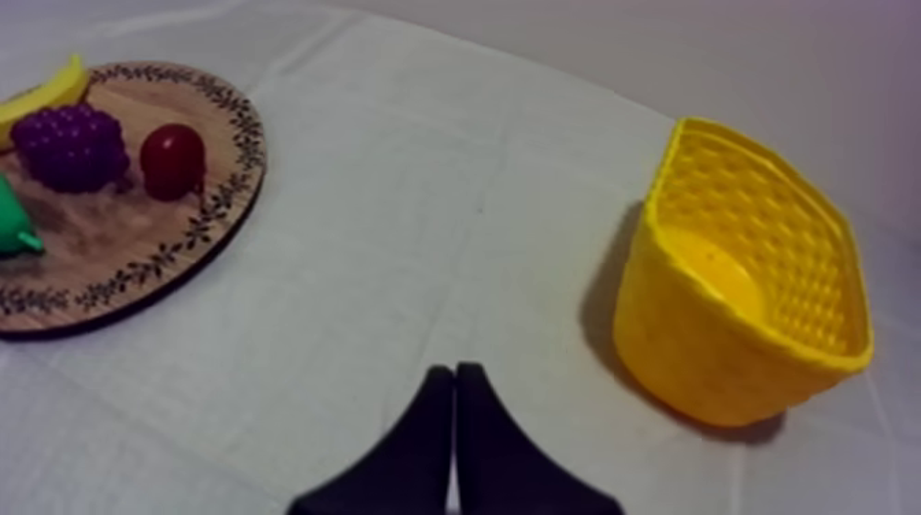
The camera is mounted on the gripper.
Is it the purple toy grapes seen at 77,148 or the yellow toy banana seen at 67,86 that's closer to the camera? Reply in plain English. In this photo, of the purple toy grapes seen at 77,148 and the yellow toy banana seen at 67,86, the one closer to the camera is the purple toy grapes.
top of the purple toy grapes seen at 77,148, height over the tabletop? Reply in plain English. The top of the purple toy grapes seen at 77,148 is 1.8 in above the tabletop.
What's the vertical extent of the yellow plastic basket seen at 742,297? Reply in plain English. In this pose, the height of the yellow plastic basket seen at 742,297 is 4.1 in.
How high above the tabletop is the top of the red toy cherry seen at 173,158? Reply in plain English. The top of the red toy cherry seen at 173,158 is 1.7 in above the tabletop.
